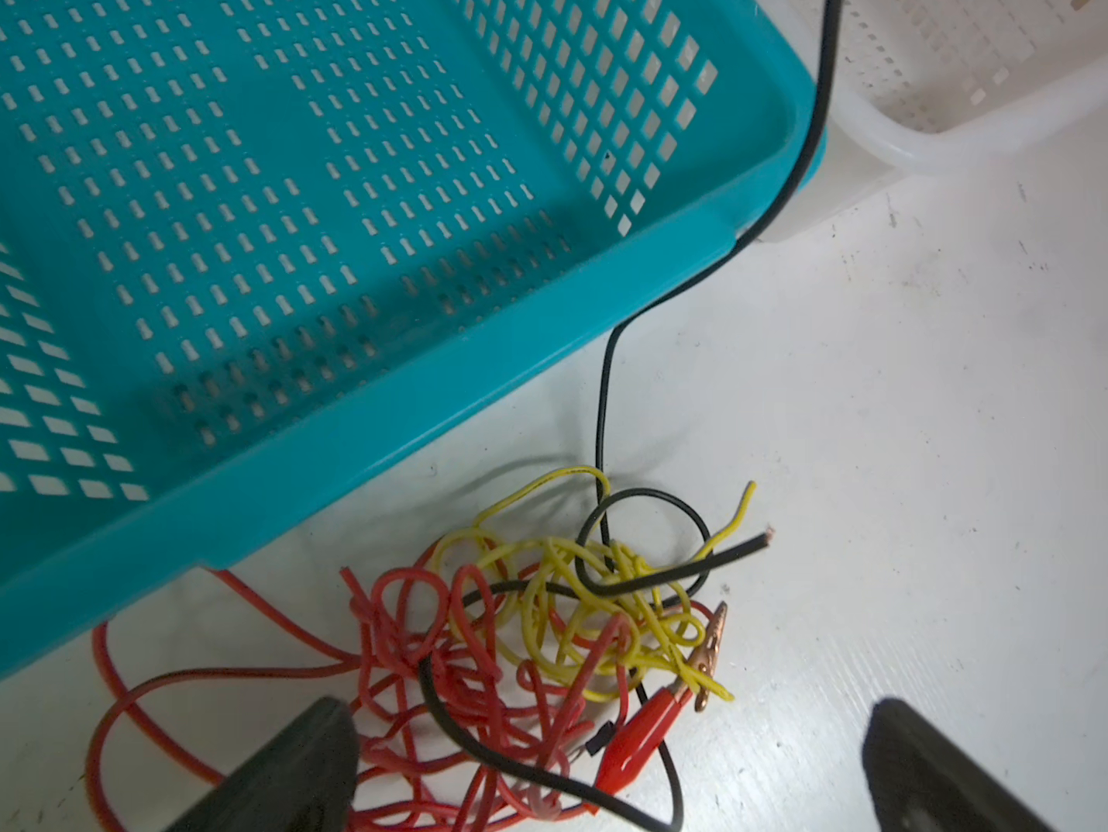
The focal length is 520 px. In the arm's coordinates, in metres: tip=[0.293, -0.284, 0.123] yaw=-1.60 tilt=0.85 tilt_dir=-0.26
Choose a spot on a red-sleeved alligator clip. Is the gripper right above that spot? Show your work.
Red-sleeved alligator clip: pixel (637, 742)
Where the gripper would land: (538, 688)
Error right in the image ≈ 0.032 m
Error up in the image ≈ -0.015 m
Image right, in the arm's axes = (cos(yaw), sin(yaw)) = (cos(-1.60), sin(-1.60)) = (-0.029, -1.000)
Image up, in the arm's axes = (-sin(yaw), cos(yaw)) = (1.000, -0.029)
Move = error right * image right + error up * image up = 0.032 * (-0.029, -1.000) + (-0.015) * (1.000, -0.029) = (-0.016, -0.032) m
New position = tip + move = (0.293, -0.284) + (-0.016, -0.032) = (0.277, -0.316) m
Distance to move = sqrt((-0.016)^2 + (-0.032)^2) = 0.036 m
Lined up (within 0.02 m)? 0.036 >= 0.02, so no
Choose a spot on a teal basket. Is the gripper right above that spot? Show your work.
Teal basket: pixel (259, 209)
Where the gripper would land: (538, 688)
Error right in the image ≈ -0.123 m
Error up in the image ≈ 0.172 m
Image right, in the arm's axes = (cos(yaw), sin(yaw)) = (cos(-1.60), sin(-1.60)) = (-0.029, -1.000)
Image up, in the arm's axes = (-sin(yaw), cos(yaw)) = (1.000, -0.029)
Move = error right * image right + error up * image up = -0.123 * (-0.029, -1.000) + 0.172 * (1.000, -0.029) = (0.176, 0.118) m
New position = tip + move = (0.293, -0.284) + (0.176, 0.118) = (0.469, -0.166) m
Distance to move = sqrt(0.176^2 + 0.118^2) = 0.212 m
Lined up (within 0.02 m)? 0.212 >= 0.02, so no
